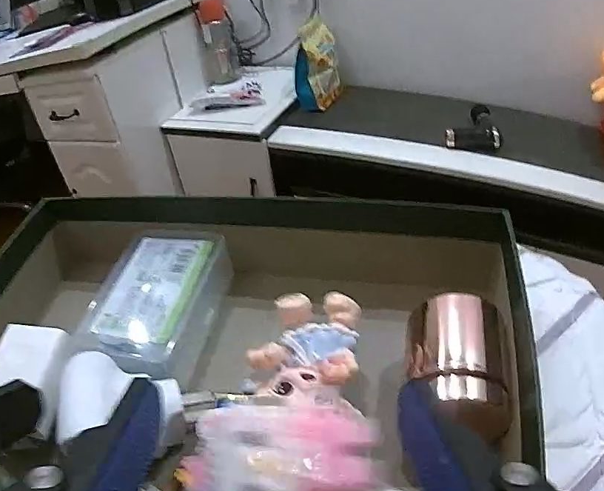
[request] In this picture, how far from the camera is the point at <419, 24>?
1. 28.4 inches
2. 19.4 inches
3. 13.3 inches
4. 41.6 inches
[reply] 4.
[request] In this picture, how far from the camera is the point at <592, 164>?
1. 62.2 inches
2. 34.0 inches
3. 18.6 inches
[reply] 2.
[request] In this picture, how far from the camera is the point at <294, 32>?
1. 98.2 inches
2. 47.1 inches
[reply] 2.
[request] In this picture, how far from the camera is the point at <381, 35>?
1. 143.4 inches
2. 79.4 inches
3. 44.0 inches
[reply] 3.
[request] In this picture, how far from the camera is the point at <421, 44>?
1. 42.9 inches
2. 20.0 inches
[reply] 1.
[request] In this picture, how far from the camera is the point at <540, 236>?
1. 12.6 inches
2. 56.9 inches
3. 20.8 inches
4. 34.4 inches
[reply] 4.
